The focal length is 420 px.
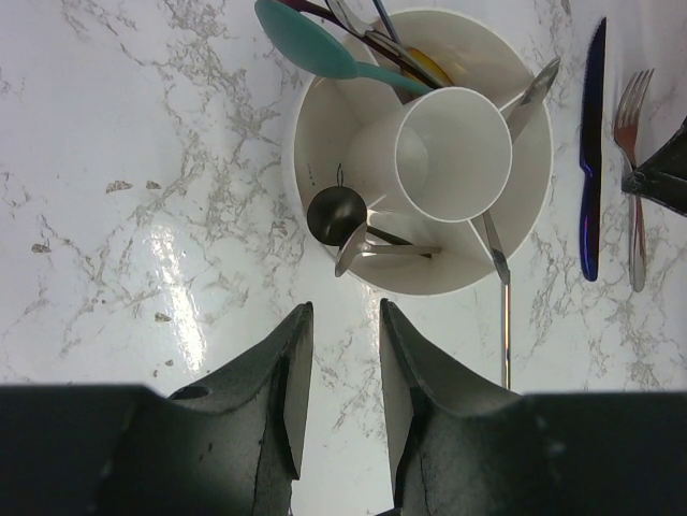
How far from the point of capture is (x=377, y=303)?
32.9 centimetres

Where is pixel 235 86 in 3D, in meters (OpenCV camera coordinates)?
(-0.076, -0.115, 0.279)

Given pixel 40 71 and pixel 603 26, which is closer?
pixel 40 71

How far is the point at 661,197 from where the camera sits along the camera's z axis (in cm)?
33.1

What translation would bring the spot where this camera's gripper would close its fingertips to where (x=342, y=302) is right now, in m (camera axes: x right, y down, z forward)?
(-0.004, 0.014, 0.173)

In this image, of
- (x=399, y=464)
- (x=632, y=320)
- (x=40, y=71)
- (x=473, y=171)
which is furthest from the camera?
(x=632, y=320)

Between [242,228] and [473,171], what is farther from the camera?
[242,228]

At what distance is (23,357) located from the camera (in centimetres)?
27.3

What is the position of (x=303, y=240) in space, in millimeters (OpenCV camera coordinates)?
(-34, -14, 307)

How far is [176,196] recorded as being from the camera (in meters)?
0.28

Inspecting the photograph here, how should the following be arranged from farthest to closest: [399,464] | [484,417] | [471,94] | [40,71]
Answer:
[40,71] > [471,94] > [399,464] > [484,417]

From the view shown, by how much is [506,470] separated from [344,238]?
0.17 meters

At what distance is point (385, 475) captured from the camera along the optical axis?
14.08 inches

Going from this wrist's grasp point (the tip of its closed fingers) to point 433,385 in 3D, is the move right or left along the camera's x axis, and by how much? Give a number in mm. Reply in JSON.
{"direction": "right", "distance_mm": 17}

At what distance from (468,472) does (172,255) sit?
271mm

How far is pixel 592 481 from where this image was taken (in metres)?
0.03

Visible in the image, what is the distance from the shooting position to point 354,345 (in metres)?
0.33

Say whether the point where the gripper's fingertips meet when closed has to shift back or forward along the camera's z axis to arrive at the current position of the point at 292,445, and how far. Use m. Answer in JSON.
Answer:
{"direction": "back", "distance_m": 0.053}

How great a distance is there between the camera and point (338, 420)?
338 millimetres

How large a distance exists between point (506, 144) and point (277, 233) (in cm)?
16.5

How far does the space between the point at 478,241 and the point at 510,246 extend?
24mm

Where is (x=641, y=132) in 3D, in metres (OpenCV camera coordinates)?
(0.255, -0.111, 0.365)

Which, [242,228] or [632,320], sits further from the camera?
[632,320]

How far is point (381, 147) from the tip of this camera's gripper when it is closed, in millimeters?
93

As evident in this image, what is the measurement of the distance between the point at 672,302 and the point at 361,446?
1.086 ft

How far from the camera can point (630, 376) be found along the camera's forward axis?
408 millimetres

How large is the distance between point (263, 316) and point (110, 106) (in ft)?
0.56
